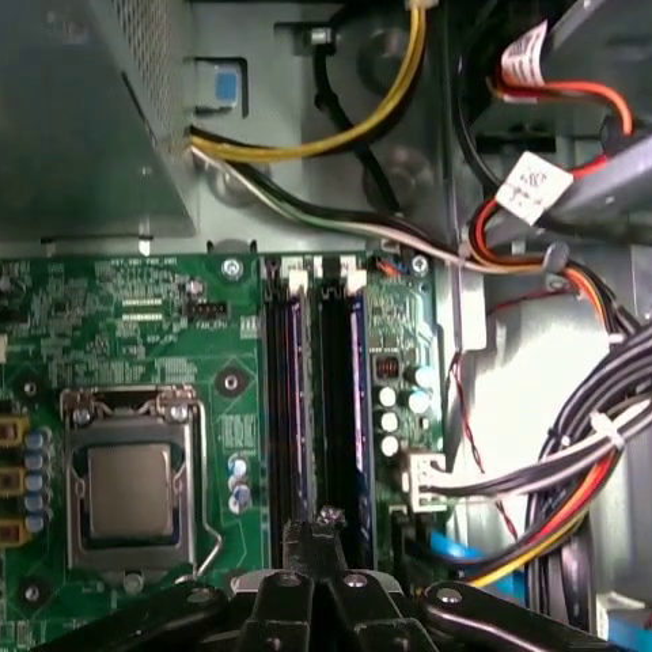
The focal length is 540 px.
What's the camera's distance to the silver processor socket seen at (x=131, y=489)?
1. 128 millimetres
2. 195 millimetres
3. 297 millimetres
2. 195 millimetres

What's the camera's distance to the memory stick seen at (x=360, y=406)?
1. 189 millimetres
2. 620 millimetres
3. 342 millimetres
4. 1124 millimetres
1. 189 millimetres

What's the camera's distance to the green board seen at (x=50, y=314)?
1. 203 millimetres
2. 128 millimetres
1. 203 millimetres

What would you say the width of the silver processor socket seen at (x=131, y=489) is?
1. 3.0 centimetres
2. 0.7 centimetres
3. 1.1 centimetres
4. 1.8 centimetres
1. 3.0 centimetres

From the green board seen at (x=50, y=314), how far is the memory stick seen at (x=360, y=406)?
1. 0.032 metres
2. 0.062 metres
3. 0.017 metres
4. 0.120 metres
4. 0.120 metres

